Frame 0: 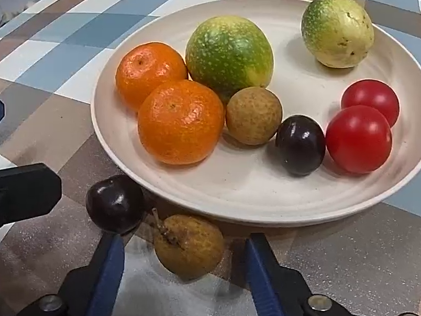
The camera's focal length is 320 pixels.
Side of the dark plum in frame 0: left.
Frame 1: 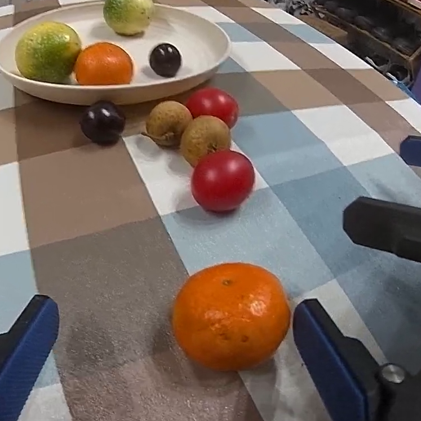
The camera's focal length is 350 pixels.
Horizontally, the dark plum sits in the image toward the left.
